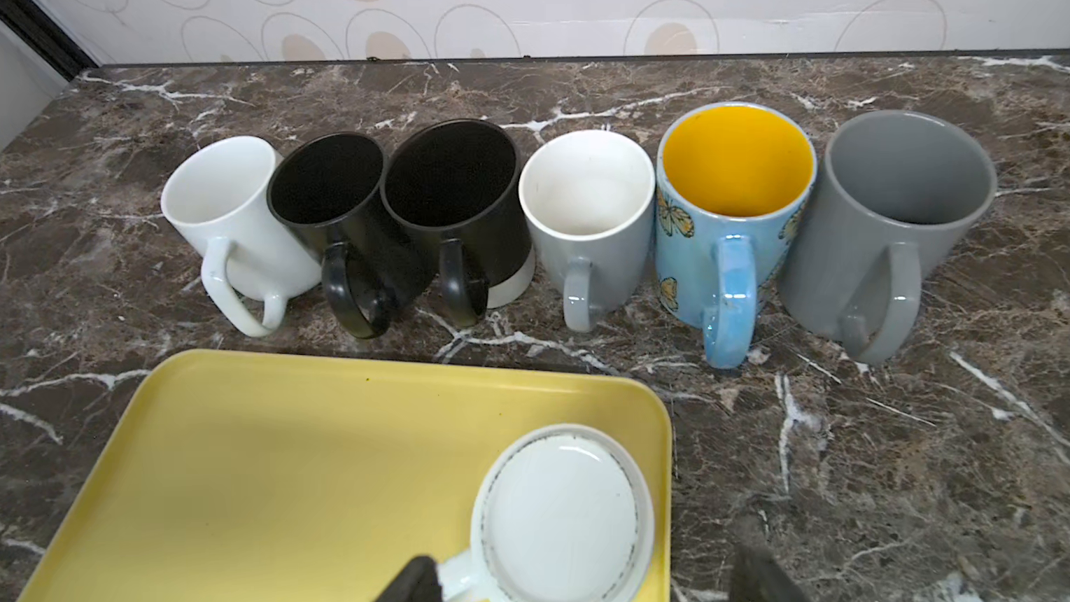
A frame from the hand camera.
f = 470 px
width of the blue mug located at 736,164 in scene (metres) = 0.075
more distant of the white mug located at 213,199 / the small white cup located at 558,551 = white mug
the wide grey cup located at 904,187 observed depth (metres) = 0.285
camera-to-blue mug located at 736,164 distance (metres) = 0.298
